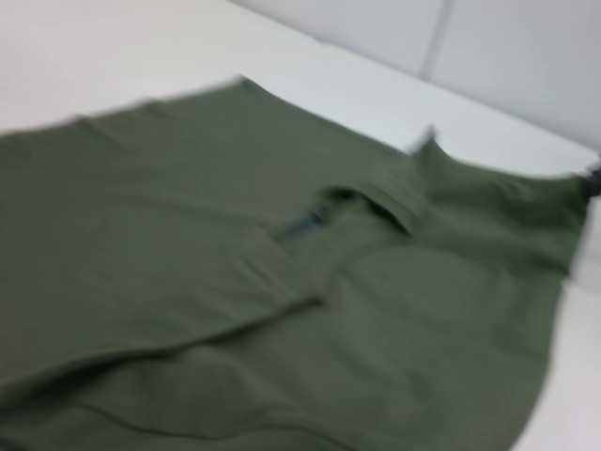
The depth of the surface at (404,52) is 0.924 meters.
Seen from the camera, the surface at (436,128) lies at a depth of 0.733 meters.
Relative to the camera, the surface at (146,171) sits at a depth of 0.448 meters.
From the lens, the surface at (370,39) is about 0.947 meters away.
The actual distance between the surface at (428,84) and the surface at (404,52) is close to 0.066 meters.
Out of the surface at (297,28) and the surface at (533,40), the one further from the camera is the surface at (297,28).
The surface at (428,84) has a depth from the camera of 0.914 meters.
